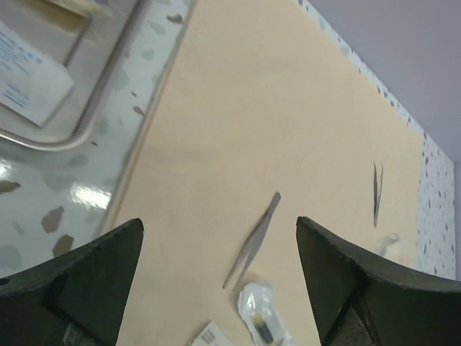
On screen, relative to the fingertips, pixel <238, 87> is higher.
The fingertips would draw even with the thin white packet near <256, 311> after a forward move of 14 millimeters.
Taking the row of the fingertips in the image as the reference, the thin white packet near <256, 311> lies below it.
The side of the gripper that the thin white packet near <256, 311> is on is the right.
